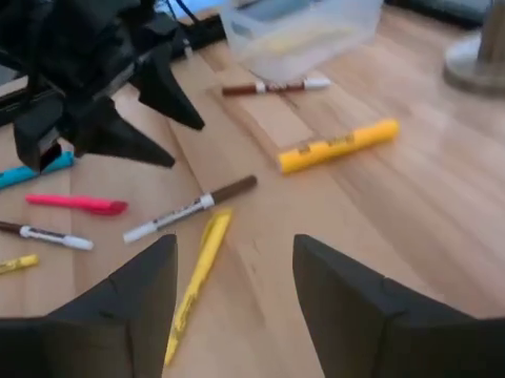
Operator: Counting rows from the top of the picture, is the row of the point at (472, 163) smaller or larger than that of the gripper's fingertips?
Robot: smaller
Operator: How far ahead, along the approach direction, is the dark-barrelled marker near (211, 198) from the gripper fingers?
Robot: 20.1 cm
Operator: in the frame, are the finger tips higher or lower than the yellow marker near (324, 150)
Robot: lower
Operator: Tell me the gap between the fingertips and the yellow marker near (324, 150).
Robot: 24.2 cm
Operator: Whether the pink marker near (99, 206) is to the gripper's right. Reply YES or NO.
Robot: NO
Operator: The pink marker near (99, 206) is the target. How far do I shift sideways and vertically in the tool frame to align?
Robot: 11.8 cm left; 8.1 cm down
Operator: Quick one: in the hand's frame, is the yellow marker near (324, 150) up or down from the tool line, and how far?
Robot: 2.2 cm down
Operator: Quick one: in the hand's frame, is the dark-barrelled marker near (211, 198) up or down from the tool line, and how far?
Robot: 6.4 cm down
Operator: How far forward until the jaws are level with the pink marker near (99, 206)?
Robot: 22.3 cm
